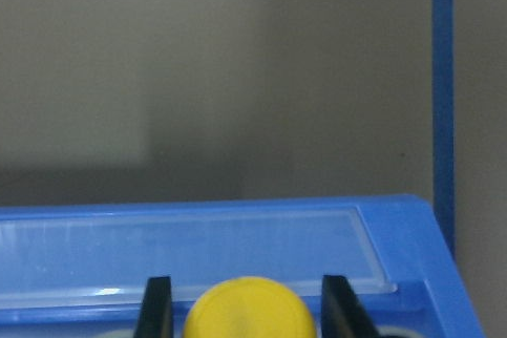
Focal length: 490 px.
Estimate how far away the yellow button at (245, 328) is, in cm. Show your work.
Real span ≈ 3.8 cm
Opposite edges: (184, 328), (315, 328)
Apparent span = 315 - 184 = 131 px
Depth = focal length × real span / apparent span = 490 × 3.8 / 131 = 14.2 cm
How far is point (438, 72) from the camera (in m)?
0.23
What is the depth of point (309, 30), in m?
0.23
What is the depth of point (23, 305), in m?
0.15
